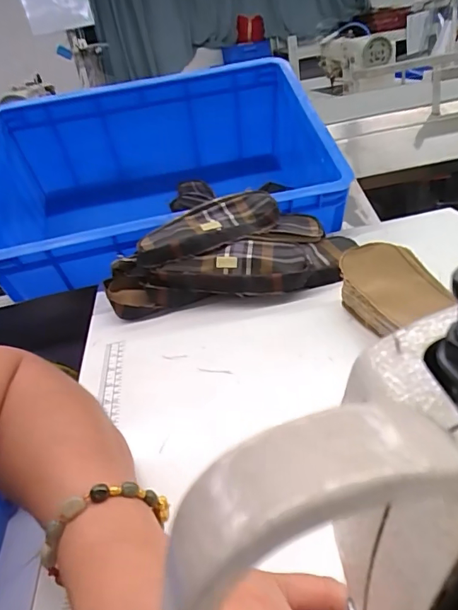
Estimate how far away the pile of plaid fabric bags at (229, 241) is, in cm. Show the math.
Edge pixels: (104, 289), (356, 243)
True size ~ 32.1 cm
Size in the image = sqrt((356 - 104)**2 + (289 - 243)**2) = 256 px
Focal length ~ 460 px
Distance = focal length * true size / size in the image = 460 * 32.1 / 256 = 57.7 cm
